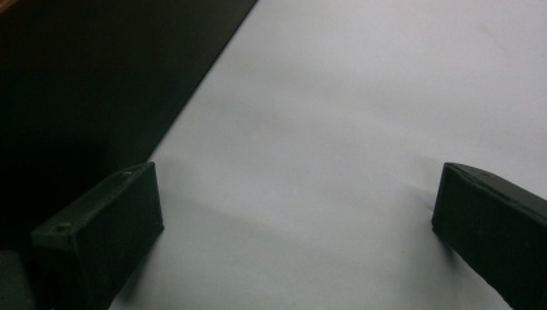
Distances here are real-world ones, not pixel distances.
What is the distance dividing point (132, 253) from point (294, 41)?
0.142m

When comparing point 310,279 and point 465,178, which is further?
point 310,279

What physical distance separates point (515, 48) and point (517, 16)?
2.9cm

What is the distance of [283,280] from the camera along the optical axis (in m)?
0.111

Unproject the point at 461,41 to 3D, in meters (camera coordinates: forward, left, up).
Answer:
(0.166, -0.113, 0.067)

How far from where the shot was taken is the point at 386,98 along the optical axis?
149mm

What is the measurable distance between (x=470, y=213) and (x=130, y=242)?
0.313ft

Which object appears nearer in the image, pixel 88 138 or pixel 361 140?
pixel 88 138

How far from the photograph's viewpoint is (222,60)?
16.3cm

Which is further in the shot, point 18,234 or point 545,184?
point 545,184

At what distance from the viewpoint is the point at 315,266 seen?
0.371ft

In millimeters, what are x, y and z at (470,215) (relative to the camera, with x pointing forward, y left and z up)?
(80, -56, -17)

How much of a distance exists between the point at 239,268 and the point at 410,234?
73 mm

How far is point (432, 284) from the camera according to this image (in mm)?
109

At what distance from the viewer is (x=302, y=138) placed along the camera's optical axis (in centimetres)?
13.9

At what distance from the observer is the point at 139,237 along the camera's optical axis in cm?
8.0

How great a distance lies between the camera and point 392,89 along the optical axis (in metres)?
0.152

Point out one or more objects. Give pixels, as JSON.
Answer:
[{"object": "tray wall", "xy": [97, 78]}]
